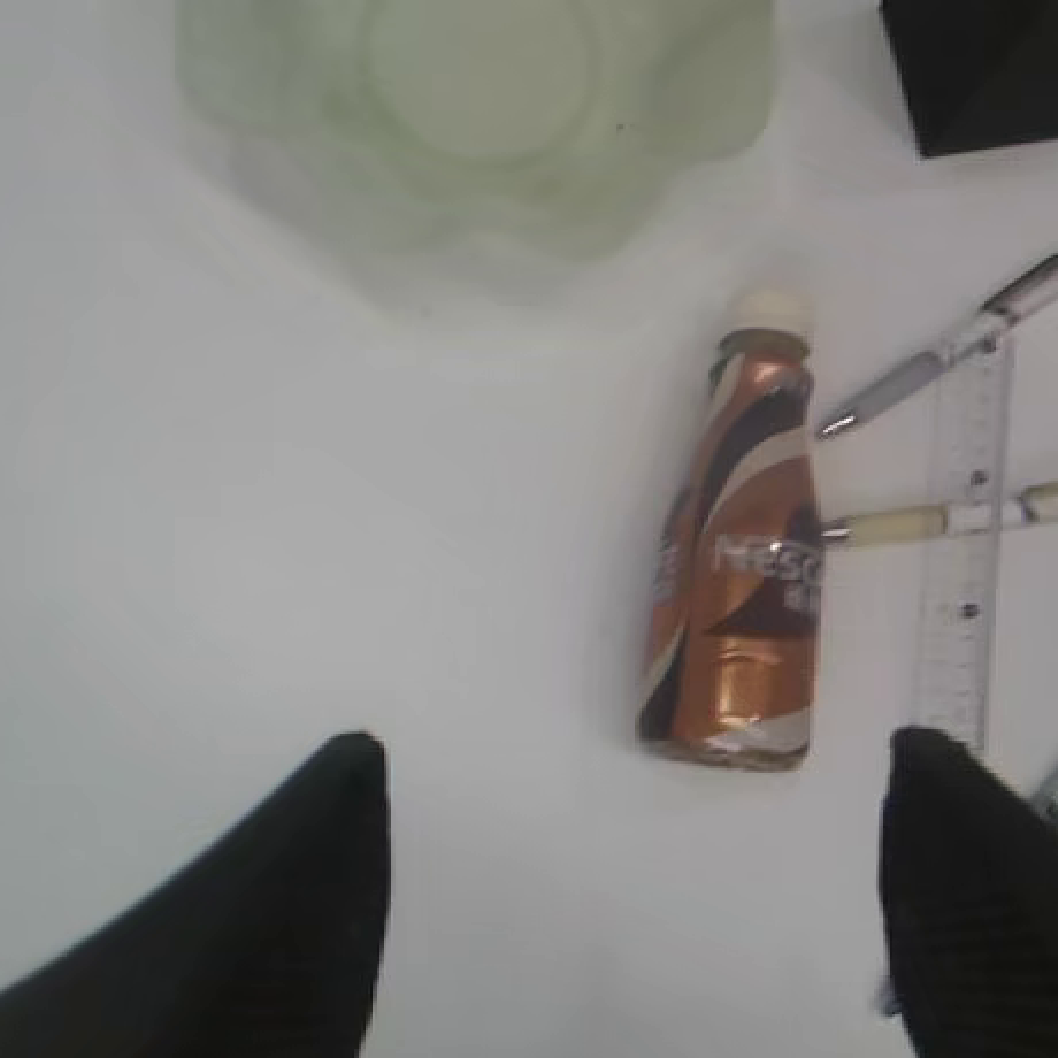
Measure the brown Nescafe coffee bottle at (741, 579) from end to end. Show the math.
Actual size ≈ 16.4 cm
Edges: (719, 765), (775, 292)
Apparent size = √((775 − 719)² + (765 − 292)²) = 476 px
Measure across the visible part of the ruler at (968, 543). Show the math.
Actual size ≈ 2.6 cm
Edges: (932, 541), (999, 545)
Apparent size = √((999 − 932)² + (545 − 541)²) = 67 px
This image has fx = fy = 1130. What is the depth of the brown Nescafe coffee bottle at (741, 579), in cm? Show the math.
Depth = focal length × actual size ÷ apparent size = 1130 × 16.4 ÷ 476 = 38.9 cm
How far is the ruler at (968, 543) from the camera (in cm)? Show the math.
Depth = focal length × actual size ÷ apparent size = 1130 × 2.6 ÷ 67 = 43.9 cm
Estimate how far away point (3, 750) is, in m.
0.363
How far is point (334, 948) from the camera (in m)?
0.099
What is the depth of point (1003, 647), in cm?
42.4
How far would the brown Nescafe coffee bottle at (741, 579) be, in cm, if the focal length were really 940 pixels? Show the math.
Depth = focal length × actual size ÷ apparent size = 940 × 16.4 ÷ 476 = 32.4 cm
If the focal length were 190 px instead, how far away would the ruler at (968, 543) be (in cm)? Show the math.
Depth = focal length × actual size ÷ apparent size = 190 × 2.6 ÷ 67 = 7.4 cm
